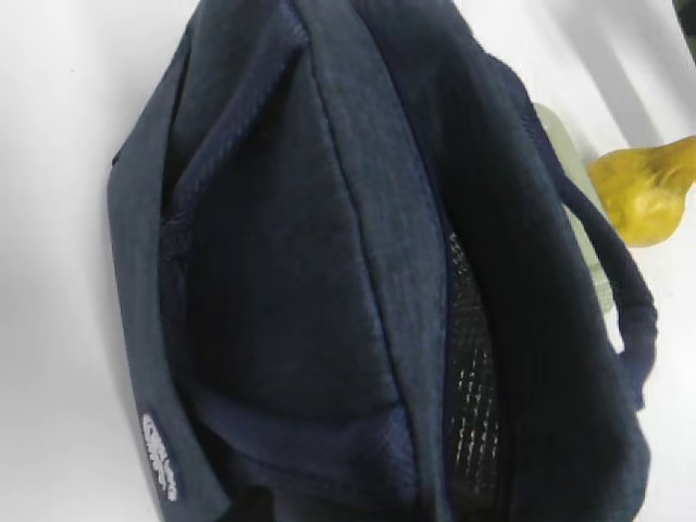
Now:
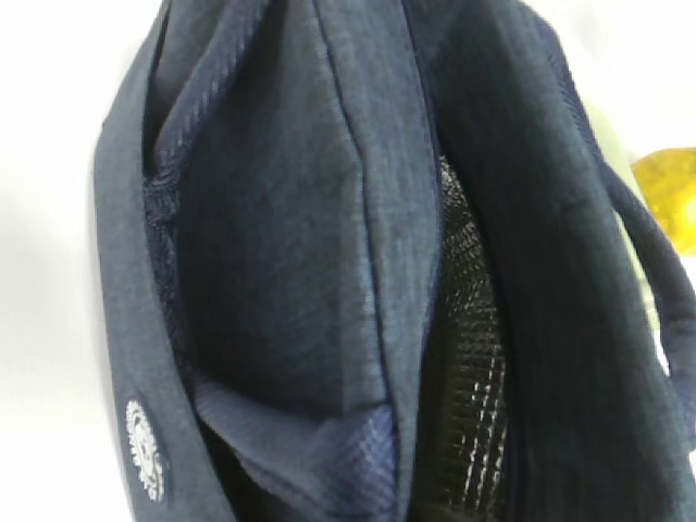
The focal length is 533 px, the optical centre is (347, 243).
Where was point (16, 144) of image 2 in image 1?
[30, 157]
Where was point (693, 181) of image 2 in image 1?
[641, 177]
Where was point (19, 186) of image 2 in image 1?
[33, 195]
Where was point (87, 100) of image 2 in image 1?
[93, 116]
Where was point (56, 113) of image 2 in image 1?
[65, 129]
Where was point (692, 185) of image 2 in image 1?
[643, 180]
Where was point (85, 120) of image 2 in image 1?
[92, 134]
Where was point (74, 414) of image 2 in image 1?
[91, 401]
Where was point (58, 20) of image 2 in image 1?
[64, 44]
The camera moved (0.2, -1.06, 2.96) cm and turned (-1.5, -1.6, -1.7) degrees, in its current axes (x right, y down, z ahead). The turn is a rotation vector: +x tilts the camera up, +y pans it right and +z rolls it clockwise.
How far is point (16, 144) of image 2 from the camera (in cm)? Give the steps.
In image 1: (30, 157)
Lens distortion: small
Without the rotation = (30, 157) rotated by (1.5, 1.6, 1.7) degrees = (51, 135)
Disparity in x = 51 - 16 = 35 px
Pixels from centre = 51 - 347 = -296 px
Depth = (focal length * move right - pixels from centre * move ahead) / disparity = (533 * 0.2 - (-296) * 2.96) / 35 = (106.6 - (-876.16)) / 35 = 982.76 / 35 = 28.1 cm
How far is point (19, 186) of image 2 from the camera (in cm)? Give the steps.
In image 1: (33, 195)
Lens distortion: small
Without the rotation = (33, 195) rotated by (1.5, 1.6, 1.7) degrees = (54, 173)
Disparity in x = 54 - 19 = 35 px
Pixels from centre = 54 - 347 = -293 px
Depth = (focal length * move right - pixels from centre * move ahead) / disparity = (533 * 0.2 - (-293) * 2.96) / 35 = (106.6 - (-867.28)) / 35 = 973.88 / 35 = 27.8 cm
